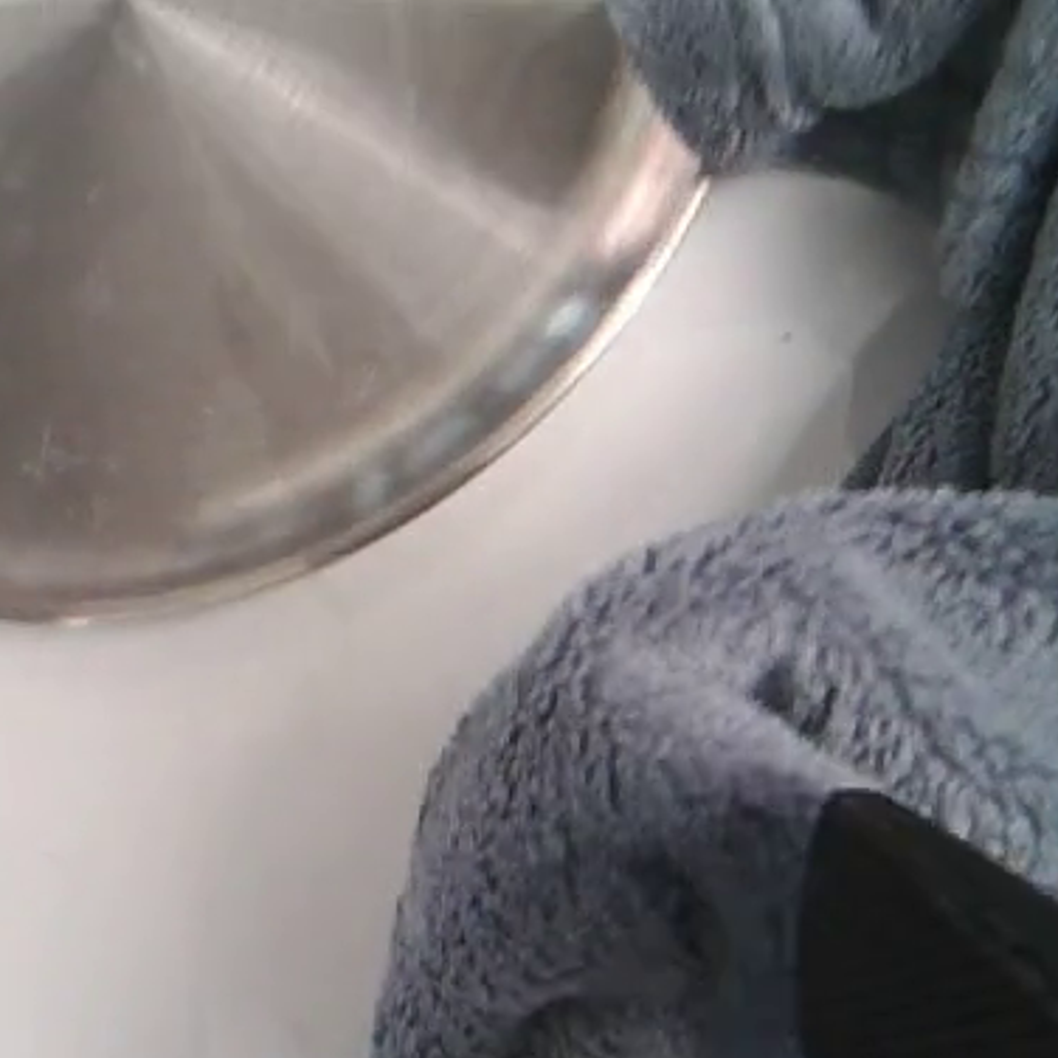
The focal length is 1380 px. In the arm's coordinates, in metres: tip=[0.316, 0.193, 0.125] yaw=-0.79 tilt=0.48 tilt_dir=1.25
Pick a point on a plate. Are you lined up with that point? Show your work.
Plate: pixel (49, 285)
Spot straight below the gripper: (516, 807)
Error right in the picture ≈ -0.097 m
Error up in the picture ≈ 0.103 m
Picture right, in the arm's axes = (cos(yaw), sin(yaw)) = (cos(-0.79), sin(-0.79)) = (0.704, -0.710)
Picture up, in the arm's axes = (-sin(yaw), cos(yaw)) = (0.710, 0.704)
Move = error right × picture right + error up × picture up = -0.097 × (0.704, -0.710) + 0.103 × (0.710, 0.704) = (0.005, 0.141) m
Goal = tip + move = (0.316, 0.193) + (0.005, 0.141) = (0.321, 0.334) m
Length of the move = √(0.005² + 0.141²) = 0.141 m
Lined up (within 0.02 m)? 0.141 ≥ 0.02, so no
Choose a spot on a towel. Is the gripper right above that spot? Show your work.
Towel: pixel (1056, 462)
Spot straight below the gripper: (516, 807)
Error right in the picture ≈ 0.081 m
Error up in the picture ≈ 0.056 m
Picture right, in the arm's axes = (cos(yaw), sin(yaw)) = (cos(-0.79), sin(-0.79)) = (0.704, -0.710)
Picture up, in the arm's axes = (-sin(yaw), cos(yaw)) = (0.710, 0.704)
Move = error right × picture right + error up × picture up = 0.081 × (0.704, -0.710) + 0.056 × (0.710, 0.704) = (0.097, -0.018) m
Goal = tip + move = (0.316, 0.193) + (0.097, -0.018) = (0.413, 0.175) m
Length of the move = √(0.097² + (-0.018)²) = 0.099 m
Lined up (within 0.02 m)? 0.099 ≥ 0.02, so no
